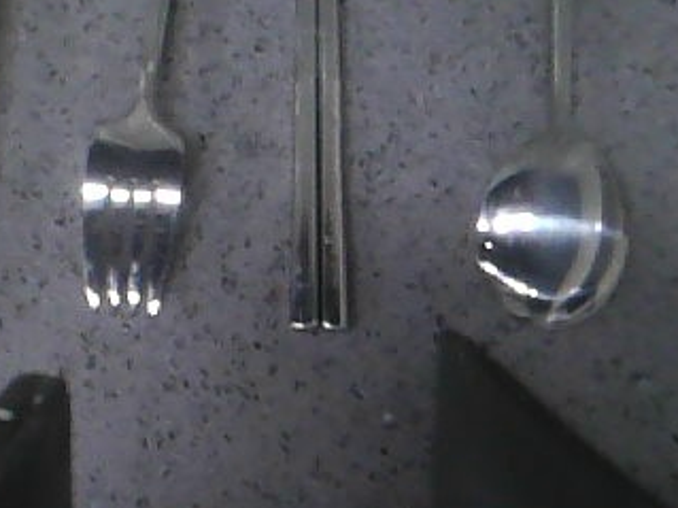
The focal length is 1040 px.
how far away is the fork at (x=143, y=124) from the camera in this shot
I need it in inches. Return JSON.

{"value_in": 10.2}

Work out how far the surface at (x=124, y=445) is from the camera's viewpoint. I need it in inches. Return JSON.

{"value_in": 9.8}

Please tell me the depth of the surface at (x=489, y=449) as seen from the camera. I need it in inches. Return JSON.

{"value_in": 3.8}

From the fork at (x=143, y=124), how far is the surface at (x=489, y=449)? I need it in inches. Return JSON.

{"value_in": 7.1}

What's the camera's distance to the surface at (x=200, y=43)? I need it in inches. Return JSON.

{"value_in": 10.9}

